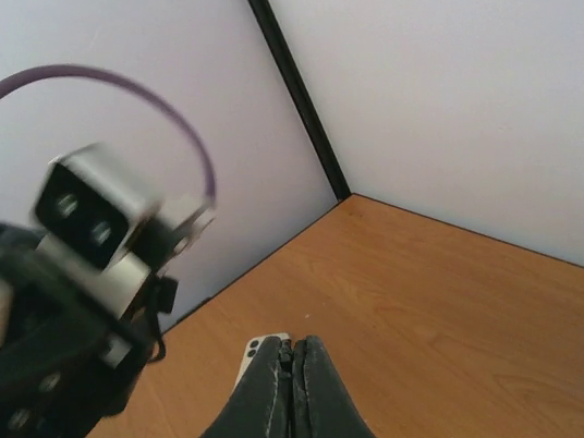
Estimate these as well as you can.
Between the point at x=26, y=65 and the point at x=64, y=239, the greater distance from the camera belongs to the point at x=26, y=65.
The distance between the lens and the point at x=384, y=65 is 65.8 cm.
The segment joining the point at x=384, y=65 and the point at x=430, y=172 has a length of 19.3 cm.
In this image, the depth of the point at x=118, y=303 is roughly 20.2 cm.
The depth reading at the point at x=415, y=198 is 80.0 cm.
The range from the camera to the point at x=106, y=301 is 20.1 cm.
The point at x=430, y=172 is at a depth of 71.7 cm.
